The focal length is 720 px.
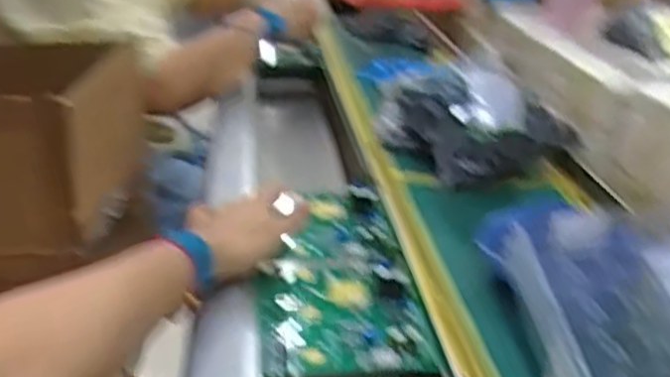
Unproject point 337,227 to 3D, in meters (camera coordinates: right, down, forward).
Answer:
(0.003, 0.035, 0.650)

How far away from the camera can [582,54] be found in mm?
1165

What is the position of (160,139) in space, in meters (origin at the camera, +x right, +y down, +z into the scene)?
(-0.296, -0.083, 1.225)

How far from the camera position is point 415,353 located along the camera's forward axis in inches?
19.41

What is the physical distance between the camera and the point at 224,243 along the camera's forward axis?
53.5cm

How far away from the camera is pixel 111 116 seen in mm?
663

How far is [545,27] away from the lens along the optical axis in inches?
48.33

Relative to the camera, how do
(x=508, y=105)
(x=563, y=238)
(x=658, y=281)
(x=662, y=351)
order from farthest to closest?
(x=508, y=105) → (x=563, y=238) → (x=658, y=281) → (x=662, y=351)

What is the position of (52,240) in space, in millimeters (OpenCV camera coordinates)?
(-262, 48, 669)

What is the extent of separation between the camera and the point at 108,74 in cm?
64.7

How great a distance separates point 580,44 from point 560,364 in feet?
2.946

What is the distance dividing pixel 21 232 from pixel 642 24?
0.844 m

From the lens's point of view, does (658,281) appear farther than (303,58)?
No

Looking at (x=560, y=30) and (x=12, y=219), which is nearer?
(x=12, y=219)

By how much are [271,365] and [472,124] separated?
373 millimetres

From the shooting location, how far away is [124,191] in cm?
73.7

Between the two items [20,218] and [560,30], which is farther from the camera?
[560,30]

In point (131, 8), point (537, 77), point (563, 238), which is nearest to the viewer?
point (563, 238)

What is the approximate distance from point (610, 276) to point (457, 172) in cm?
31.1

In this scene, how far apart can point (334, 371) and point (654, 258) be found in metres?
0.223

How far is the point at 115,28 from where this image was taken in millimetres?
951

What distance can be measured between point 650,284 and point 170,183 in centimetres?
85.3

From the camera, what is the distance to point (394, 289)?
1.815ft
